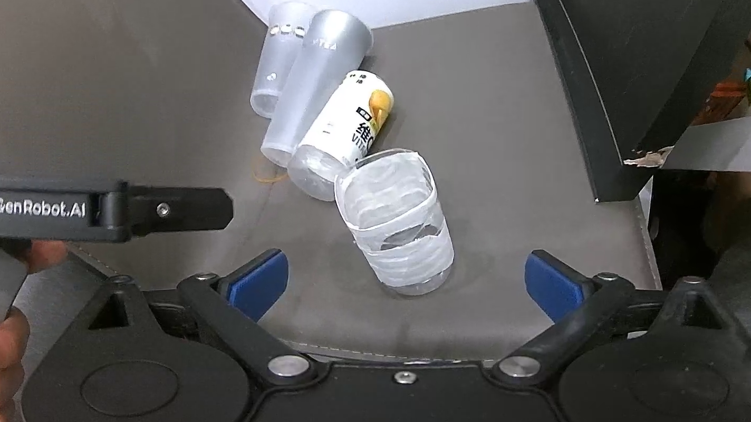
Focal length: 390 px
Does the white label at (345, 130) surpass 4 cm in width?
Answer: yes
Let me know the depth of the white label at (345, 130). Answer in cm. A rough figure will do.
Answer: approx. 36 cm
